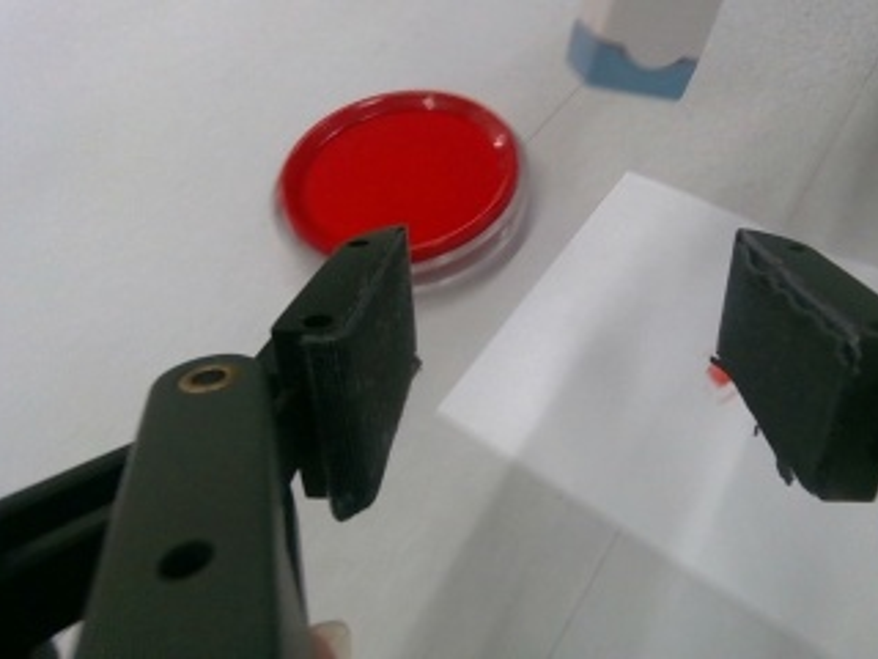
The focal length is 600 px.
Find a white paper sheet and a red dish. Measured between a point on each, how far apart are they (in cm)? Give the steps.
White paper sheet: at (662, 454), depth: about 14.7 cm
Red dish: at (401, 171), depth: about 18.9 cm
Difference in the image plane: about 10.9 cm
Depth difference = 18.9 - 14.7 = 4.2 cm
Straight-line distance = sqrt(difference in the image plane^2 + depth difference^2) = sqrt(10.9^2 + 4.2^2) = 11.7 cm
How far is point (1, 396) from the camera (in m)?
0.165
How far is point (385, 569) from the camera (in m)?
0.135
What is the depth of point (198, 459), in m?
0.058
